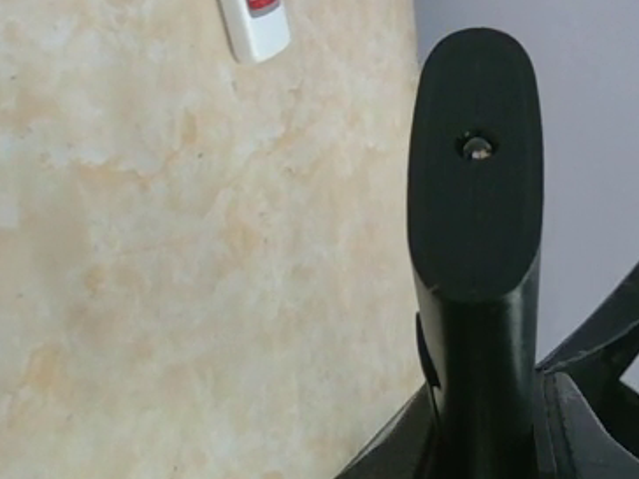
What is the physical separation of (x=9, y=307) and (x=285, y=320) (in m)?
0.233

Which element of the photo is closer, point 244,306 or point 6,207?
point 6,207

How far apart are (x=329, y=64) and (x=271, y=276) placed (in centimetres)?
19.4

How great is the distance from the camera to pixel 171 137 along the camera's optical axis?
1.445ft

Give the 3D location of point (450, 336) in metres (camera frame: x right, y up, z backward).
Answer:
(0.014, -0.010, -0.081)

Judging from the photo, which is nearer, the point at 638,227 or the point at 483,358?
the point at 483,358

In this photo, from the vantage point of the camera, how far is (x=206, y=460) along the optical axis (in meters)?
0.458

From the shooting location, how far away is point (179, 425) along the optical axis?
1.442ft

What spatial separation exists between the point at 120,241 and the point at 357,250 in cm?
29.6

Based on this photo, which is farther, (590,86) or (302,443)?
(590,86)

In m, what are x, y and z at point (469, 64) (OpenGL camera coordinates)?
(0.017, 0.020, -0.085)

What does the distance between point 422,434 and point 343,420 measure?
0.538 meters

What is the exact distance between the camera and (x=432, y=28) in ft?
2.861

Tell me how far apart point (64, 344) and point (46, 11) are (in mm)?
144

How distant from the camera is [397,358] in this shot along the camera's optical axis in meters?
0.755

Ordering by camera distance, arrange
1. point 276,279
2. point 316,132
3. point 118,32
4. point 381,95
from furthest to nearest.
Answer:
point 381,95
point 316,132
point 276,279
point 118,32

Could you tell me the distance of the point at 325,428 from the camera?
601 mm

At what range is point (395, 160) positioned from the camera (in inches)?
29.91

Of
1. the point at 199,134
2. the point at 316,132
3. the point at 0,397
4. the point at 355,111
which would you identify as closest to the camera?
the point at 0,397

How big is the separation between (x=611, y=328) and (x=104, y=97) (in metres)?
0.263

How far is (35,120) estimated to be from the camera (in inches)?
14.14

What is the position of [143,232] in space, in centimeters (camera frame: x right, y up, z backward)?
(-8.6, 0.3, -41.8)

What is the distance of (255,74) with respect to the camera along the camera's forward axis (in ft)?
1.710
